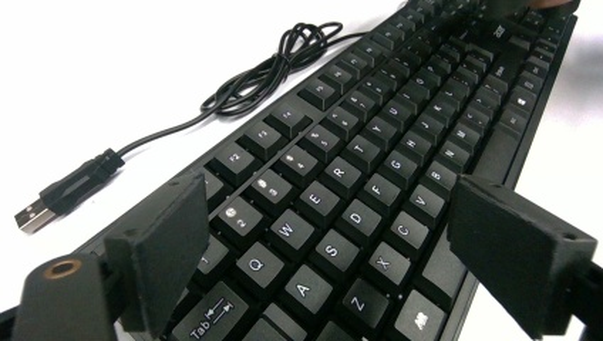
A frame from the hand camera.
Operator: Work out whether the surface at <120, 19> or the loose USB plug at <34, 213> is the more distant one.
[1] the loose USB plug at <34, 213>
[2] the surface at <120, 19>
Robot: [2] the surface at <120, 19>
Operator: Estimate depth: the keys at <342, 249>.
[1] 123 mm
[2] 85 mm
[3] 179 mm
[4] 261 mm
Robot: [1] 123 mm
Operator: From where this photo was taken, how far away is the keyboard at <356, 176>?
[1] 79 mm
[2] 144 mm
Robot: [2] 144 mm
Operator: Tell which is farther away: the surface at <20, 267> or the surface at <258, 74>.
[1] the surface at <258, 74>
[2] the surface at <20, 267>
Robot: [1] the surface at <258, 74>
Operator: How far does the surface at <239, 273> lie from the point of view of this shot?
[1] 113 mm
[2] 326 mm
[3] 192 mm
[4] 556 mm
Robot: [1] 113 mm
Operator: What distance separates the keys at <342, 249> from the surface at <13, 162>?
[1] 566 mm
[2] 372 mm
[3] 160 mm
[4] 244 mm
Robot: [3] 160 mm
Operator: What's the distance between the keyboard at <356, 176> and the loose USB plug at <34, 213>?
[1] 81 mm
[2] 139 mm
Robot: [2] 139 mm
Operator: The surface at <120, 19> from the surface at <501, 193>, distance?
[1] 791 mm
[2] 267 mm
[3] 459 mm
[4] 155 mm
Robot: [2] 267 mm
